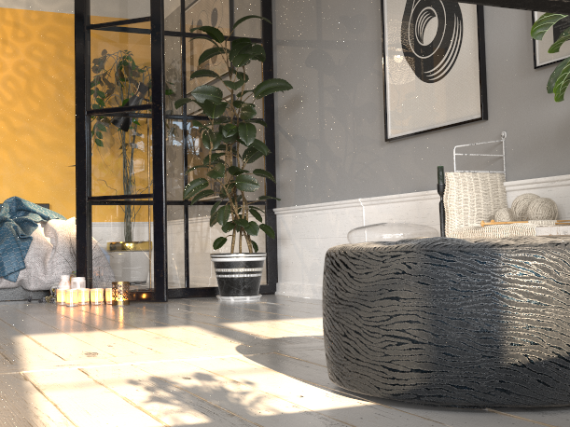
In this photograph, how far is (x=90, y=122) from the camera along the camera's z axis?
205 inches

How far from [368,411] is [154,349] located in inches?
48.6

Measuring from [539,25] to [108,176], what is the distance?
121 inches

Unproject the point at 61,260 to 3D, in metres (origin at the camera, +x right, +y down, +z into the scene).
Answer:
(-1.51, 0.32, 5.49)

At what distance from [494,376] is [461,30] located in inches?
101

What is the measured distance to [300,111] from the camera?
5.45 m

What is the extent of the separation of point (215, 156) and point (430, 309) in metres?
3.63

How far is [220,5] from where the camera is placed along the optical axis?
570cm

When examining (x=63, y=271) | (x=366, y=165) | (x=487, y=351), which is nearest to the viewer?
(x=487, y=351)

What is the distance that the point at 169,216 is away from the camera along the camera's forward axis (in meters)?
5.47

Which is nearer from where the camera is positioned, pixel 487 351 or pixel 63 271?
pixel 487 351

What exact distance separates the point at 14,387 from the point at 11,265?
11.4 feet

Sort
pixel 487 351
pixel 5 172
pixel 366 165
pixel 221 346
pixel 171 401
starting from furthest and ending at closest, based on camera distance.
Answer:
pixel 5 172
pixel 366 165
pixel 221 346
pixel 171 401
pixel 487 351

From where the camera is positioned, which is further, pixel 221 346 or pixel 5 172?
pixel 5 172

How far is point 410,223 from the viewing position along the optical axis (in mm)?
4318

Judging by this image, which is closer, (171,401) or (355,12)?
(171,401)

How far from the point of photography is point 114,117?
515cm

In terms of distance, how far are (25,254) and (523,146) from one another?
3335mm

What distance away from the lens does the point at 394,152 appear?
14.6 feet

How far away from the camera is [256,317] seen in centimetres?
393

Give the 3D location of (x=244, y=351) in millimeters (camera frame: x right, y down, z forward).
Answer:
(-131, 445, 2683)

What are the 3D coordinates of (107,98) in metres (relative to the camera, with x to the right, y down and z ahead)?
(-1.12, -0.73, 5.17)

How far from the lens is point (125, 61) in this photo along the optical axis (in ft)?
16.8
